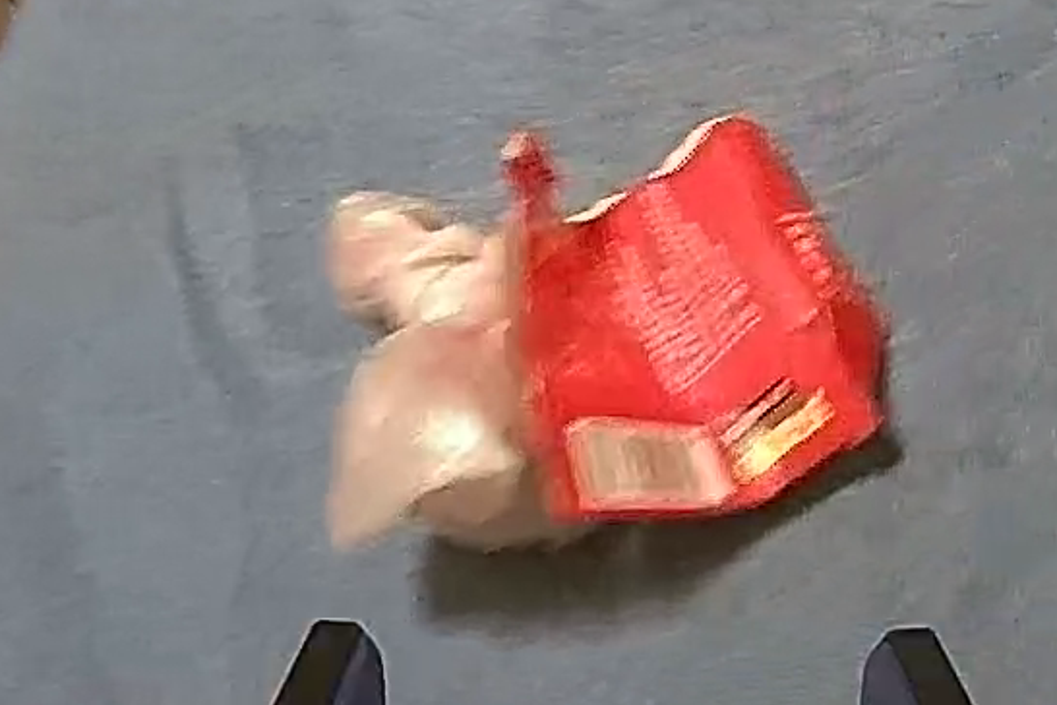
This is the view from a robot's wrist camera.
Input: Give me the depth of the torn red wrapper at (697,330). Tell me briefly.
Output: About 24.0 cm from the camera.
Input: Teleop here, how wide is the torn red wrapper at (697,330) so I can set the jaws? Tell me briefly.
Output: It measures about 6.9 cm.
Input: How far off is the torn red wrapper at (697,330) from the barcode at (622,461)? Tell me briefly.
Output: My estimate is 3.7 cm.
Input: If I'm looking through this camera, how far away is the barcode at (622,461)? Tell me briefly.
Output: 21.7 cm, roughly.
